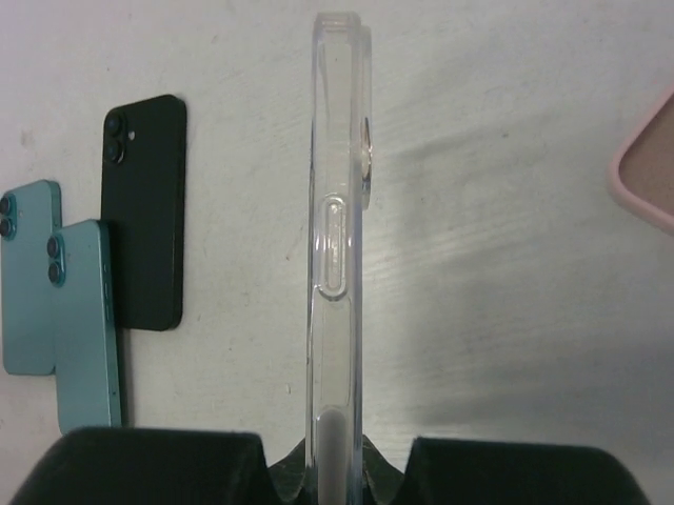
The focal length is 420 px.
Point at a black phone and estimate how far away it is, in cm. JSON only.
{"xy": [143, 132], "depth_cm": 22.0}
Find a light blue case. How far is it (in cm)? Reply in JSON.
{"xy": [34, 215], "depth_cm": 27.7}
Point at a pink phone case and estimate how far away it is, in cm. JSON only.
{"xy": [642, 167], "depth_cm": 13.3}
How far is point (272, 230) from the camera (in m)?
0.203
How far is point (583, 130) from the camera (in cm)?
13.9
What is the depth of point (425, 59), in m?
0.156
